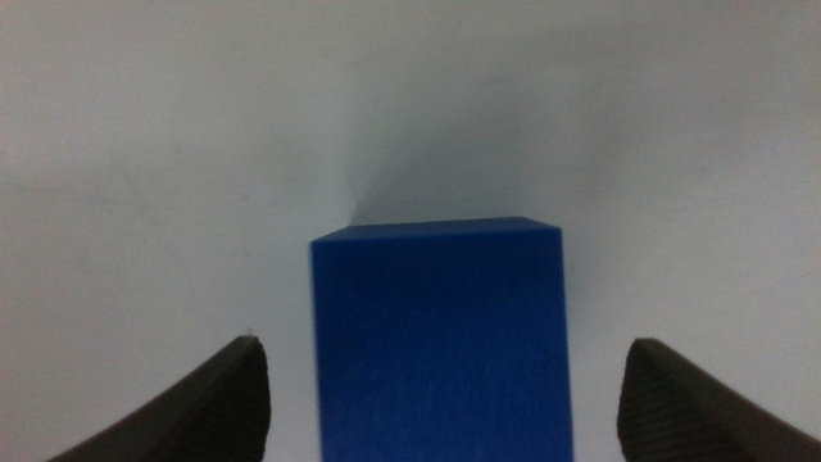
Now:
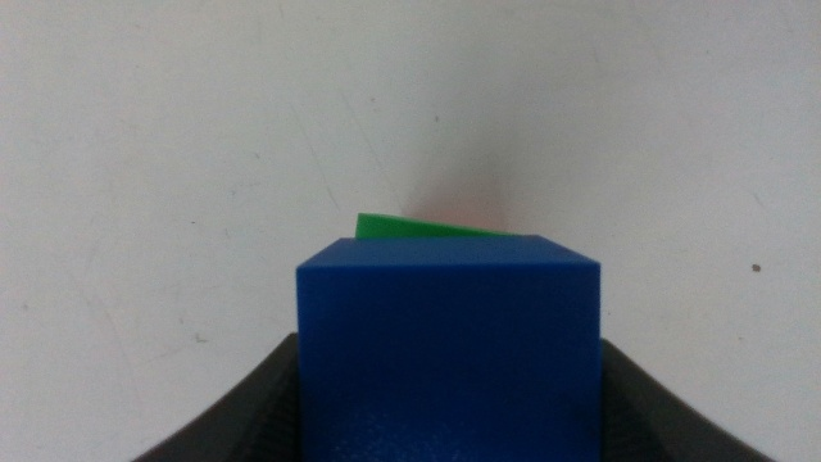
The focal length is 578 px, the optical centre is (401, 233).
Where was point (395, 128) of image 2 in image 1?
out of view
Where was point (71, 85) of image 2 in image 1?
out of view
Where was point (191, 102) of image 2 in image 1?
out of view
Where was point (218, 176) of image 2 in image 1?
out of view
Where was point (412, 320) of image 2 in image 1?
moved
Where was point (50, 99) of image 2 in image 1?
out of view
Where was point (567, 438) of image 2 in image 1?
on the gripper
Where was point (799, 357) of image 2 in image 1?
out of view
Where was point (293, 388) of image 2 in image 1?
on the gripper
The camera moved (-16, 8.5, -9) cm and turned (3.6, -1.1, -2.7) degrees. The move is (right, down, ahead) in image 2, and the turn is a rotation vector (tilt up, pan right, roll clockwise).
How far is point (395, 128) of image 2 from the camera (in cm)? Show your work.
In image 1: out of view, so can't triangulate
Depth ≈ 25.6 cm
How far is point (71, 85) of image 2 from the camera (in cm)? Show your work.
In image 1: out of view, so can't triangulate
Depth ≈ 26.1 cm
